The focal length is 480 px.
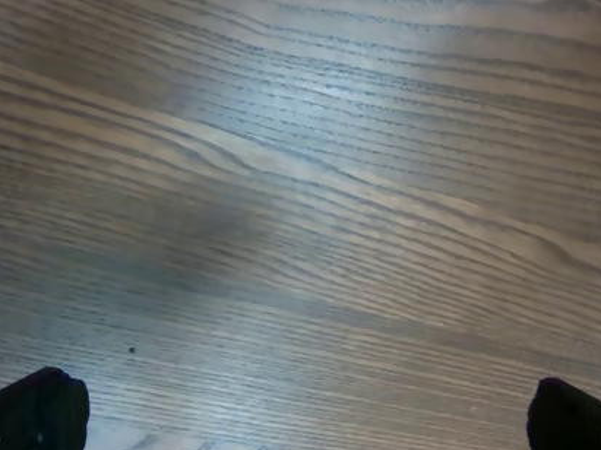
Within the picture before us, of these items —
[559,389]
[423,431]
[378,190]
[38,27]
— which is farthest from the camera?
[423,431]

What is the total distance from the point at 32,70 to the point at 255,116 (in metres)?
0.095

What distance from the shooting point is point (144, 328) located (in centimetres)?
23.6

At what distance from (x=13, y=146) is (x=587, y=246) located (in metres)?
0.308

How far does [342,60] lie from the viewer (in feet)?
0.741

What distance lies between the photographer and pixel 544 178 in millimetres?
264

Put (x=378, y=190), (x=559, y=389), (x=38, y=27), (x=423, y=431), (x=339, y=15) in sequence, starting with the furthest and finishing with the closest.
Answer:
(x=423, y=431), (x=378, y=190), (x=339, y=15), (x=38, y=27), (x=559, y=389)

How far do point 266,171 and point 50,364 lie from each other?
0.141 meters

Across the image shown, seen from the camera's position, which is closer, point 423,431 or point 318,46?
point 318,46

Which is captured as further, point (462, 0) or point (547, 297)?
point (547, 297)

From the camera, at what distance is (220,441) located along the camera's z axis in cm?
26.0

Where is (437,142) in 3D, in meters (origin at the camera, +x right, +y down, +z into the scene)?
(0.071, -0.043, 0.245)

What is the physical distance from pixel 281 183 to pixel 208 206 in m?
0.037

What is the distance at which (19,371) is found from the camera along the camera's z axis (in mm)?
228

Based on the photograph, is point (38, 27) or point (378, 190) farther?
point (378, 190)

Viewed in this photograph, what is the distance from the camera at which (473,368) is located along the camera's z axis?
0.284 m

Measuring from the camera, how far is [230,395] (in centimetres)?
25.5

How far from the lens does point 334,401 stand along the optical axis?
26.9cm

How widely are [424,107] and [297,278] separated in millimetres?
108

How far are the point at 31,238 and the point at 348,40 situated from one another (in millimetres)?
172

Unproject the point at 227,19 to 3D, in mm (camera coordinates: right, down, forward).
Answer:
(-32, -91, 211)

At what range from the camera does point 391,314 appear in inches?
10.36

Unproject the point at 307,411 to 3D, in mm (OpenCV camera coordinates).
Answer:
(4, 105, 267)
